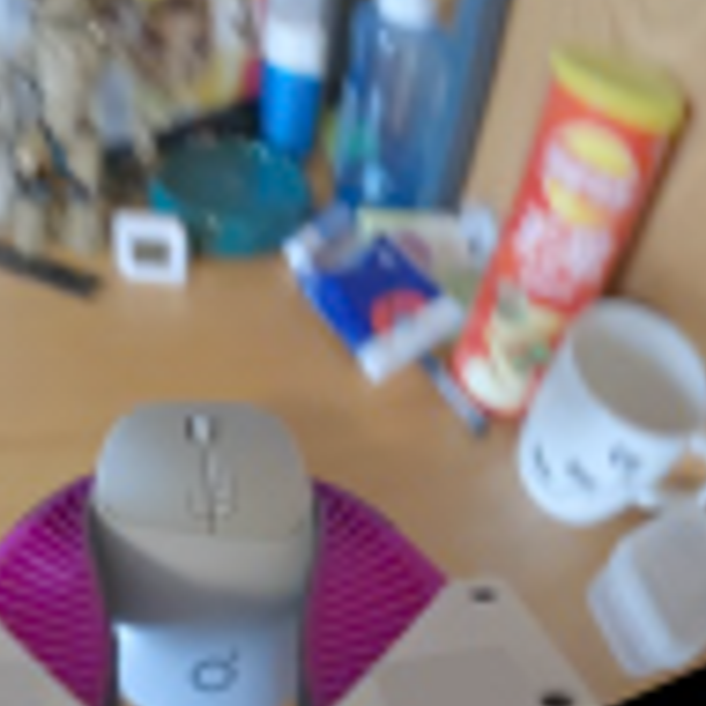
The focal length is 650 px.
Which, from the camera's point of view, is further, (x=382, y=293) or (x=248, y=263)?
(x=248, y=263)

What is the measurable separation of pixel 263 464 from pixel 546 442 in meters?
0.24

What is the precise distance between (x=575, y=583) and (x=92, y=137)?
41.8cm

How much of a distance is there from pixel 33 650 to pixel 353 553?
64mm

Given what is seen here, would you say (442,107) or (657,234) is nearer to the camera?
(657,234)

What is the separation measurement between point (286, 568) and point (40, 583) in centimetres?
4.7

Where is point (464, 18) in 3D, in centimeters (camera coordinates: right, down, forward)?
(8.6, -21.8, 39.6)

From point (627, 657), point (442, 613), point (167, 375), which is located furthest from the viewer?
point (167, 375)

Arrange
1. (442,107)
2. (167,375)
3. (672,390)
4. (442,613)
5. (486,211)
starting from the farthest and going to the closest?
(486,211) > (442,107) > (167,375) > (672,390) > (442,613)

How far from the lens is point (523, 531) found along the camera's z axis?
0.35 meters

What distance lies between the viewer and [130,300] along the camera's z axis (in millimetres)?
407

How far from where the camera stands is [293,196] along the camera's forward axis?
468 millimetres

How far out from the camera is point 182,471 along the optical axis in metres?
0.13

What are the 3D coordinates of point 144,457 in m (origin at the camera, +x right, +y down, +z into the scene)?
(-0.043, 0.023, 0.133)

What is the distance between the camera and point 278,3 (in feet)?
1.52

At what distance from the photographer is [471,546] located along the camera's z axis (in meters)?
0.34

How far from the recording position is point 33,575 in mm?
102

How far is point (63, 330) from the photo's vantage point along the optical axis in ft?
1.24

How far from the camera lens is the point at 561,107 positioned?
0.28 m

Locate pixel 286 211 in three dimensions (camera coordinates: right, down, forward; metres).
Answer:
(-0.047, -0.100, 0.456)

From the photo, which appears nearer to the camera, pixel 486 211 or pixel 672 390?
pixel 672 390

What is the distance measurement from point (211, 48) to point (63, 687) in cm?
49.2

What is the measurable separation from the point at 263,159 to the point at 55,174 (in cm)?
16.5
